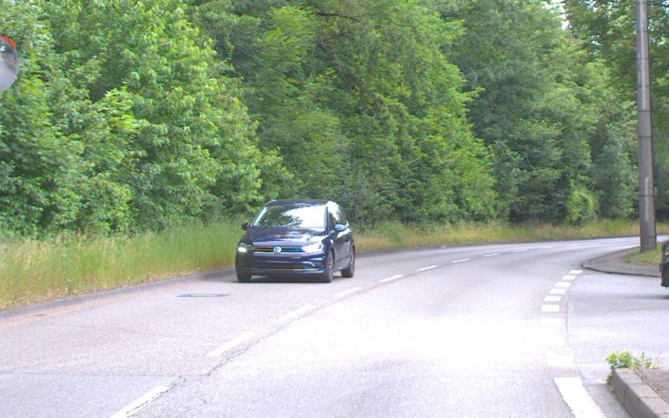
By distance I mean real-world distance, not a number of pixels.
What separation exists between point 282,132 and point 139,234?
1516 cm

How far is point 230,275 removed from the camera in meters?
39.5

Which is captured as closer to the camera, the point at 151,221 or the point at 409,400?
the point at 409,400

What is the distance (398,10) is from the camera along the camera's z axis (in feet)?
214

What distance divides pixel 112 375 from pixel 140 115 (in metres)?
18.9

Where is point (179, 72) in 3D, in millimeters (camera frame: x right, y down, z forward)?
(-2875, -2503, 37446)

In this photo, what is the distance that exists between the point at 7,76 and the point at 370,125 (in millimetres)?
35510

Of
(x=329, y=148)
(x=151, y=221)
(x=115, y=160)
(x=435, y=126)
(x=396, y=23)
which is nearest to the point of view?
(x=115, y=160)

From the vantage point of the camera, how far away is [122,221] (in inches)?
1382

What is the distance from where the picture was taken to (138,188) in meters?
35.0

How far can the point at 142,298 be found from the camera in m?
31.6

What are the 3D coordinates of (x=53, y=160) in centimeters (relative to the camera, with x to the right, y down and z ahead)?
(-427, -73, 3069)

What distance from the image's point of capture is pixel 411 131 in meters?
66.9

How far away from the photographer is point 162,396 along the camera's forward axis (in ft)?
54.5

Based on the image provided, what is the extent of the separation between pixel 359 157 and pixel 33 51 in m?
35.6

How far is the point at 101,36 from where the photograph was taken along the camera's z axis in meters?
37.6

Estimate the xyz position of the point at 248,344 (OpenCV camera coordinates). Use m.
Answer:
(-0.95, 1.48, 22.20)

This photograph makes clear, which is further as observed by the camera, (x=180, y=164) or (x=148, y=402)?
(x=180, y=164)

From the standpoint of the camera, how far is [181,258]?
3601 cm

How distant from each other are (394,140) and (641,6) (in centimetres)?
1301

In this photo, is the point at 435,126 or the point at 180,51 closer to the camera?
the point at 180,51

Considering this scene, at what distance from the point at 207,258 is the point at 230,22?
11368 millimetres

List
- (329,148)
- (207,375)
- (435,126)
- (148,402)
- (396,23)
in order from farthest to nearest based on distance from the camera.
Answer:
(435,126) → (396,23) → (329,148) → (207,375) → (148,402)
